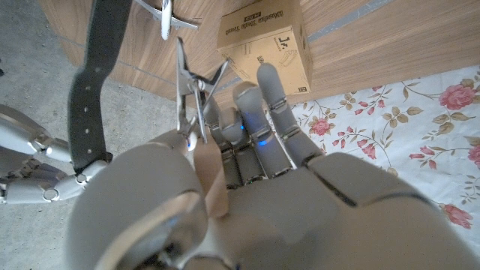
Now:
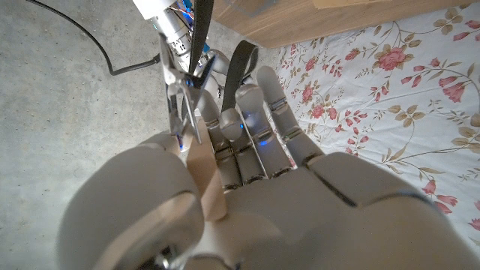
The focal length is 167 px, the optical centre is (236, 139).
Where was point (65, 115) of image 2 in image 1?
out of view
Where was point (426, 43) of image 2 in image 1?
[339, 115]
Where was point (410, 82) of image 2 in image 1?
[339, 144]
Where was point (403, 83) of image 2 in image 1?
[334, 145]
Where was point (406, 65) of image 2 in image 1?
[332, 131]
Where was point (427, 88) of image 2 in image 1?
[351, 148]
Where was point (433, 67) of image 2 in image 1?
[350, 133]
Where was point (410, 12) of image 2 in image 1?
[323, 95]
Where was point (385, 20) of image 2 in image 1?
[308, 99]
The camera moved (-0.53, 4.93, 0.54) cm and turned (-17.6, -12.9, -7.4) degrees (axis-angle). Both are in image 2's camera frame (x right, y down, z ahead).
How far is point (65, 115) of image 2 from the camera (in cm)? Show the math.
Match in image 1: out of view, so can't triangulate
Depth by eye ≈ 71.5 cm
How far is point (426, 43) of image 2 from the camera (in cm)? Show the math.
Match in image 1: (339, 115)
Lens distortion: small, but non-square pixels can throw off triangulation
Depth by eye ≈ 40.3 cm
